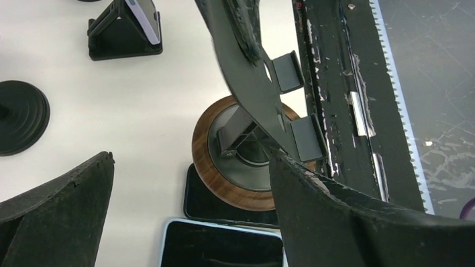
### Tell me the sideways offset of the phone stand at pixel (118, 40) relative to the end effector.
Left by 0.12m

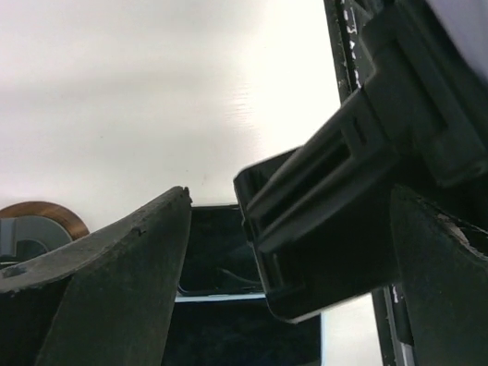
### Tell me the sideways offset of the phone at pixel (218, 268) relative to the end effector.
Left by 0.06m

